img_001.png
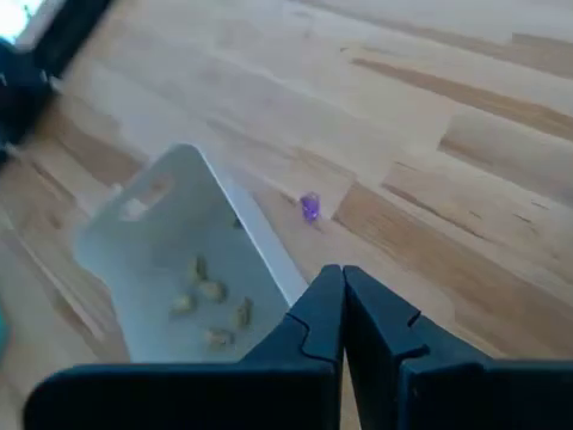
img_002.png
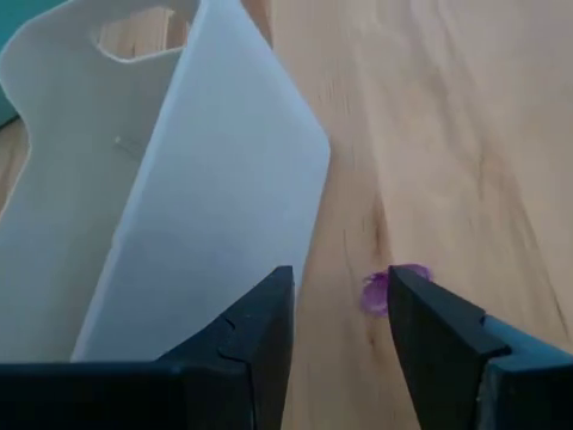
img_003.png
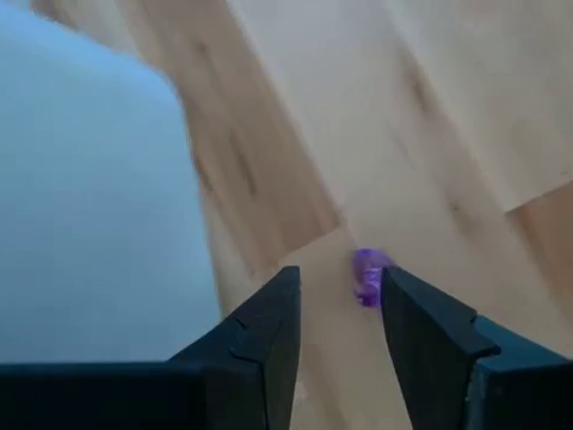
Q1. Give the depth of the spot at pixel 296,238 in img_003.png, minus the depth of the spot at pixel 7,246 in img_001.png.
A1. -36.2cm.

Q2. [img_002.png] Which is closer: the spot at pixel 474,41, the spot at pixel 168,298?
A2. The spot at pixel 168,298.

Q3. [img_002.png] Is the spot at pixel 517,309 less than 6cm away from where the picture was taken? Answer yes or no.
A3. No.

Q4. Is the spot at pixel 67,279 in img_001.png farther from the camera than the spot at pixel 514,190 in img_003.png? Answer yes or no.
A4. Yes.

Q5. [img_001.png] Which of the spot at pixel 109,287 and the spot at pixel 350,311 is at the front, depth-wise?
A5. The spot at pixel 350,311.

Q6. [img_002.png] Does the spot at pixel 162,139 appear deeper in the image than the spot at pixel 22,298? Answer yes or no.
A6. No.

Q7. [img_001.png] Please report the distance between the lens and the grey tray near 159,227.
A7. ~35.5cm.

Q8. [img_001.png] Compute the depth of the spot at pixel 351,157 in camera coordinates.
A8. ~32.8cm.

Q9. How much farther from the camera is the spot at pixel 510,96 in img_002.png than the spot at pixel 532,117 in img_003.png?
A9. 2.7cm.

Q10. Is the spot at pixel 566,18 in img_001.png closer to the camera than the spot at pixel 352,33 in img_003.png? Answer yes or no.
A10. No.

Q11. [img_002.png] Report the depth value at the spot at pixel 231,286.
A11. ~11.2cm.

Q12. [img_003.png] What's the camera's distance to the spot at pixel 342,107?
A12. ~12.5cm.

